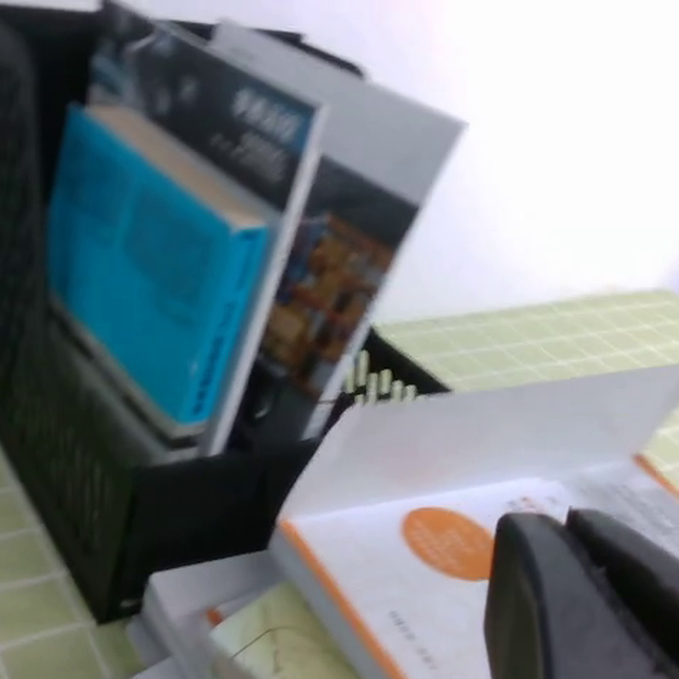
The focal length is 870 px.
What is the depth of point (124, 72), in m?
0.514
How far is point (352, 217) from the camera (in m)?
0.502
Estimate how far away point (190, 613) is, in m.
0.442
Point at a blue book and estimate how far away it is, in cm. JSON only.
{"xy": [157, 243], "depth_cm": 43.5}
